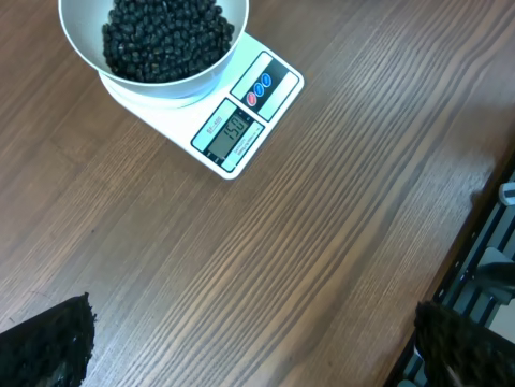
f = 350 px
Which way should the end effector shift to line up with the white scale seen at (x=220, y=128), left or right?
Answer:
left
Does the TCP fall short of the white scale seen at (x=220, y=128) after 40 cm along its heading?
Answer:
No
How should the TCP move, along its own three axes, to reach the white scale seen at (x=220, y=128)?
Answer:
Left: 4.6 cm; down: 3.0 cm; forward: 30.2 cm
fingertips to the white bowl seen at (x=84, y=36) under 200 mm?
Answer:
No
